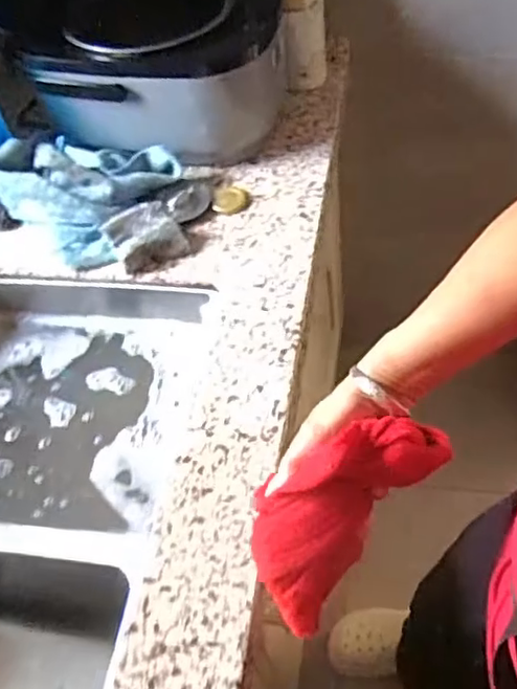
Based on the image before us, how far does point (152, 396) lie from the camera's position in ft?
2.62

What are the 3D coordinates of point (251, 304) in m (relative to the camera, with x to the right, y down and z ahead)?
(-0.007, -0.049, 0.760)

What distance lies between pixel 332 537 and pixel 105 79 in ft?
2.10

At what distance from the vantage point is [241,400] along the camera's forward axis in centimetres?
68.0

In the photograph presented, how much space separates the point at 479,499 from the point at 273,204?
96.0 cm

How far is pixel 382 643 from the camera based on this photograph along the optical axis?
3.964ft

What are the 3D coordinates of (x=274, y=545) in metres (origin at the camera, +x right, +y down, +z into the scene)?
(0.012, 0.142, 0.459)

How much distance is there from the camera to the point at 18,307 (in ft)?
2.99

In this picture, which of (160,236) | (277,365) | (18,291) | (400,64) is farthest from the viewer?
(400,64)

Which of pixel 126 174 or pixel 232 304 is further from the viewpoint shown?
pixel 126 174

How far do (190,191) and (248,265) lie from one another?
15.7 centimetres

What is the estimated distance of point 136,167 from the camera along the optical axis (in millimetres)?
857

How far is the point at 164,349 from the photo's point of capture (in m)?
0.85

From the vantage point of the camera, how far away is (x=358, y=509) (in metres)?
0.47

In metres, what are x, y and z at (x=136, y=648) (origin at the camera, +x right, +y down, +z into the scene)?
(-0.099, 0.250, 0.547)

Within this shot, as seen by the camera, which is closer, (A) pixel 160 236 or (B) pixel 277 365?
(B) pixel 277 365

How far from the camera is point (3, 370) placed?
0.86 meters

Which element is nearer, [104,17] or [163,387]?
[163,387]

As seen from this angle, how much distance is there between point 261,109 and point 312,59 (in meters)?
0.12

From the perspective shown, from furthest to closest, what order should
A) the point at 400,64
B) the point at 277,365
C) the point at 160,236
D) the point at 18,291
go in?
the point at 400,64, the point at 18,291, the point at 160,236, the point at 277,365

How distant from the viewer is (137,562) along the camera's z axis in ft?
2.06

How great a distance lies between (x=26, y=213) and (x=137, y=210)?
0.491 ft

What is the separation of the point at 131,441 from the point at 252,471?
196mm
